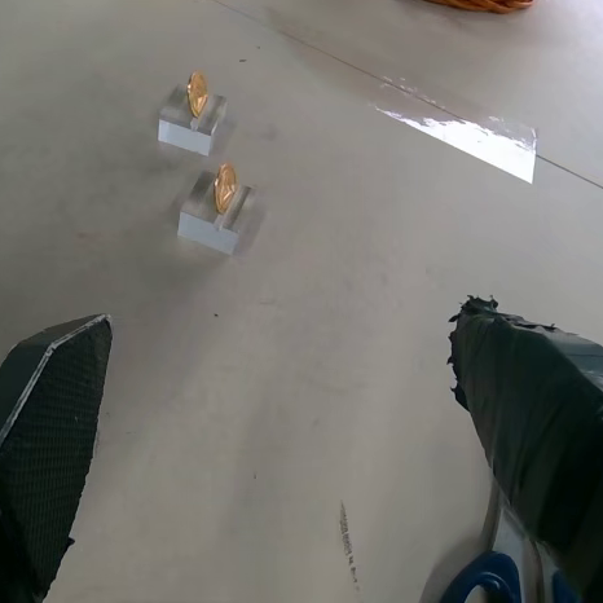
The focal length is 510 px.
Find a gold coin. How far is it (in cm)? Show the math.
Pixel: (197, 86)
Opposite edges: (197, 71), (197, 117)
Apparent span = 117 - 71 = 46 px
Actual span ≈ 2.6 cm
Distance from the camera = focal length × actual span / apparent span = 510 × 2.6 / 46 = 28.8 cm
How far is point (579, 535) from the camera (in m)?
0.066
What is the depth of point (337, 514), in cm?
18.1
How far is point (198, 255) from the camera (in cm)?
23.7
